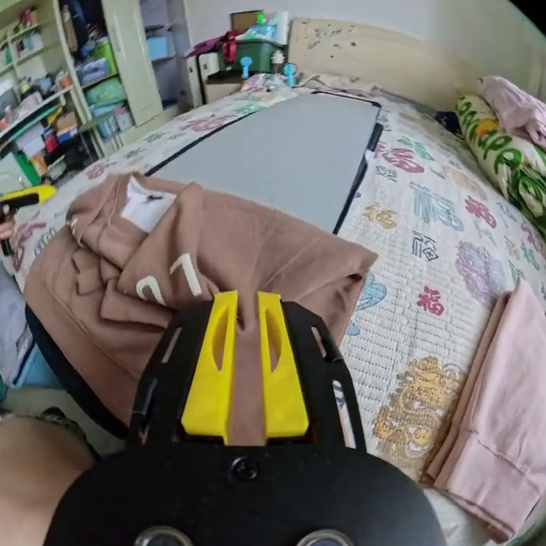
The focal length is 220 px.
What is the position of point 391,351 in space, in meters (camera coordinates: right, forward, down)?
(0.186, 0.303, 0.115)

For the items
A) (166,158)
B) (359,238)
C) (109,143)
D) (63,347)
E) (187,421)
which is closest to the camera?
(187,421)

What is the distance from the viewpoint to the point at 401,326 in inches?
12.92

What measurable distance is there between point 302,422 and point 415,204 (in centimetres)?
64.3

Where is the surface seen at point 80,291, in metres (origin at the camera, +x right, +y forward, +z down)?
(-0.358, 0.314, 0.024)

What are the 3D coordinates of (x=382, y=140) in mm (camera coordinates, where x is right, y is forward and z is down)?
(467, 789, -561)

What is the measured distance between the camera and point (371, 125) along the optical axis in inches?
34.58

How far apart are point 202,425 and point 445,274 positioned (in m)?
0.514

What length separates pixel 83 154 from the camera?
1.777 meters

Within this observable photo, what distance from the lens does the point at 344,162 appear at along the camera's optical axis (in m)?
0.597

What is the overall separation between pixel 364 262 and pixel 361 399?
0.203 meters

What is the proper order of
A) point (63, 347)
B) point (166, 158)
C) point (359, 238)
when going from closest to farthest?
point (63, 347) < point (359, 238) < point (166, 158)

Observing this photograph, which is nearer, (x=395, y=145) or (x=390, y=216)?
(x=390, y=216)

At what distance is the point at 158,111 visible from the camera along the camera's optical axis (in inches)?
94.73

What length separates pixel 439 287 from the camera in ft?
1.218

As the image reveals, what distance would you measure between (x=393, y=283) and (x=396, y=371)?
16.1 centimetres

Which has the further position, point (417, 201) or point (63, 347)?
point (417, 201)

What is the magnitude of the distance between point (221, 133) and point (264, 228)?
62.9 centimetres

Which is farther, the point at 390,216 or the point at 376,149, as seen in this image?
the point at 376,149

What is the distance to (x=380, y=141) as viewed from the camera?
0.777 m

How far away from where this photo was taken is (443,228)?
477mm

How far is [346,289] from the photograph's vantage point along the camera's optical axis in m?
0.348

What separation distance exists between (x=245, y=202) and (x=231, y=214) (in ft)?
0.131
